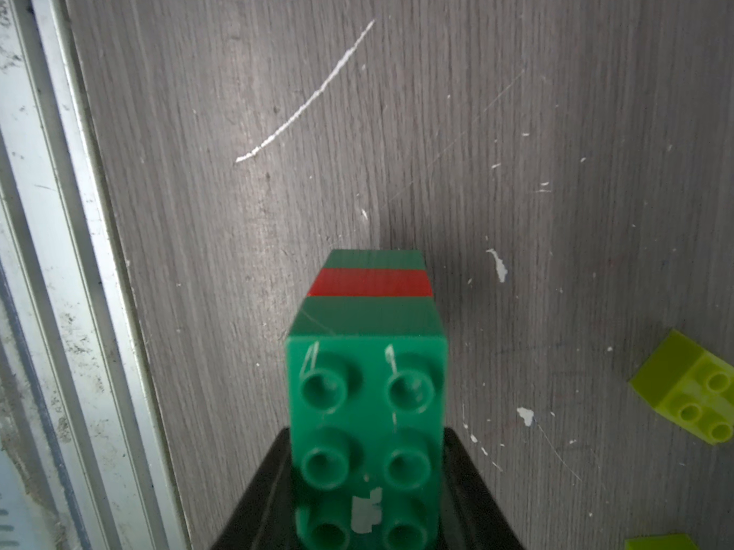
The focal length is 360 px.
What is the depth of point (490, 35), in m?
0.133
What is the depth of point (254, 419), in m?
0.183
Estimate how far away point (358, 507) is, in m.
0.071
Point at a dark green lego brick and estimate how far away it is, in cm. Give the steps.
Location: (688, 383)
Endpoints: (676, 423), (718, 358)
Apparent size = √((718 - 676)² + (423 - 358)²) = 77 px
Actual size ≈ 2.9 cm
Depth = focal length · actual size / apparent size = 360 · 2.9 / 77 = 13.6 cm
